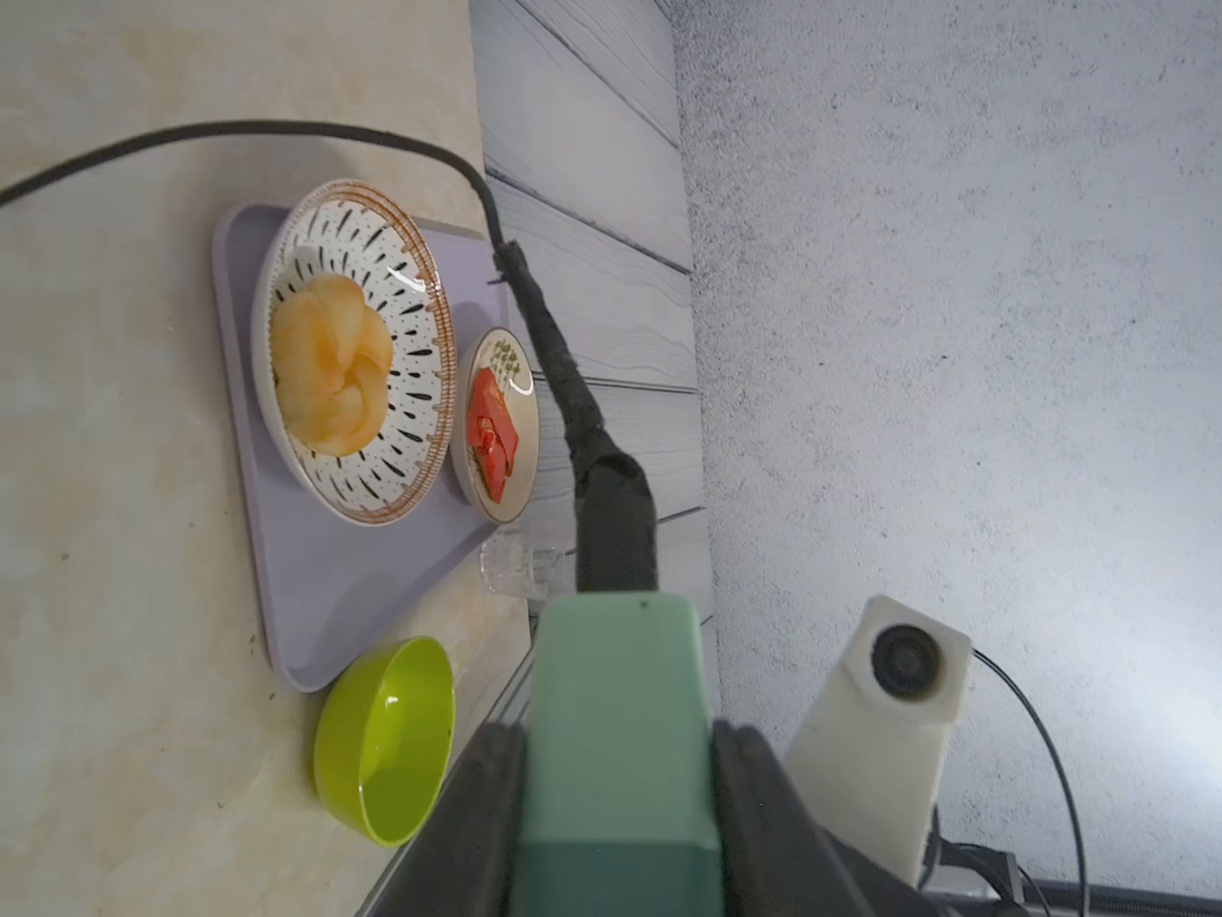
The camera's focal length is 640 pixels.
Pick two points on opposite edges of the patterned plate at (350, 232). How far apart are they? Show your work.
Physical size: about 20.0 cm
Edge pixels: (346, 519), (362, 182)
Size in pixels = sqrt((362 - 346)^2 + (519 - 182)^2) = 337 px
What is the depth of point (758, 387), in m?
0.723
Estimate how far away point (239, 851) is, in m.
0.342
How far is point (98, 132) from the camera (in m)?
0.286
